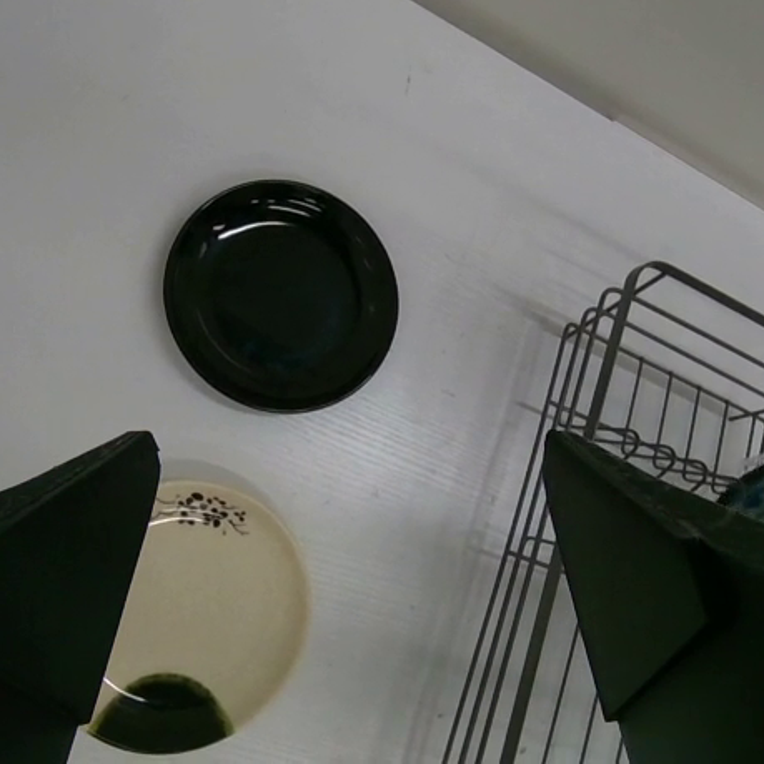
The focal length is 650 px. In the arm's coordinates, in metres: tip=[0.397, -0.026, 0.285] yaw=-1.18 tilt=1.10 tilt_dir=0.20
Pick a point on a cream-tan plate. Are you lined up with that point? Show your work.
Cream-tan plate: pixel (212, 631)
Spot straight below the gripper: (208, 472)
Offset right in the image ≈ 0.006 m
Offset up in the image ≈ -0.094 m
Image right, in the arm's axes = (cos(yaw), sin(yaw)) = (cos(-1.18), sin(-1.18)) = (0.381, -0.925)
Image up, in the arm's axes = (-sin(yaw), cos(yaw)) = (0.925, 0.381)
Move = offset right × image right + offset up × image up = 0.006 × (0.381, -0.925) + (-0.094) × (0.925, 0.381) = (-0.085, -0.041) m
Target = tip + move = (0.397, -0.026) + (-0.085, -0.041) = (0.312, -0.067) m
Distance to move = √((-0.085)² + (-0.041)²) = 0.094 m
Lined up (within 0.02 m)? 0.094 ≥ 0.02, so no
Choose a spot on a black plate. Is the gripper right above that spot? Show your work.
Black plate: pixel (278, 285)
Spot straight below the gripper: (208, 472)
Offset right in the image ≈ 0.039 m
Offset up in the image ≈ 0.119 m
Image right, in the arm's axes = (cos(yaw), sin(yaw)) = (cos(-1.18), sin(-1.18)) = (0.381, -0.925)
Image up, in the arm's axes = (-sin(yaw), cos(yaw)) = (0.925, 0.381)
Move = offset right × image right + offset up × image up = 0.039 × (0.381, -0.925) + 0.119 × (0.925, 0.381) = (0.125, 0.009) m
Target = tip + move = (0.397, -0.026) + (0.125, 0.009) = (0.522, -0.017) m
Distance to move = √(0.125² + 0.009²) = 0.125 m
Lined up (within 0.02 m)? 0.125 ≥ 0.02, so no
